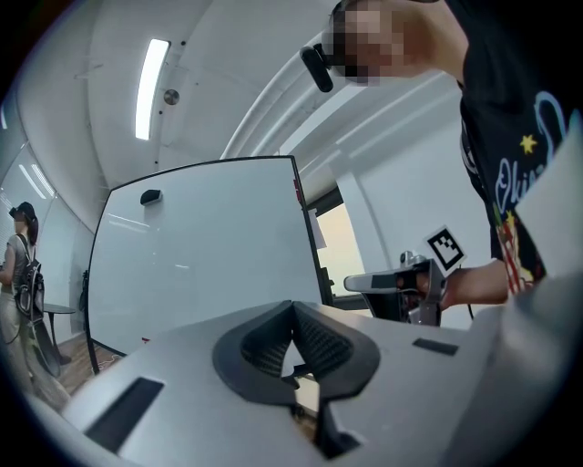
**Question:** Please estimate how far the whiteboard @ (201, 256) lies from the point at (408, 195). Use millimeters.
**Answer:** approximately 919 mm

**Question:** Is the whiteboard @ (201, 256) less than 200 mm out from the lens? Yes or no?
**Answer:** no

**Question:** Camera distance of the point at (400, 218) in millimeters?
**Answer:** approximately 544 mm

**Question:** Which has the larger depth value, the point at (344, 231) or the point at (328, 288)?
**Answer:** the point at (344, 231)

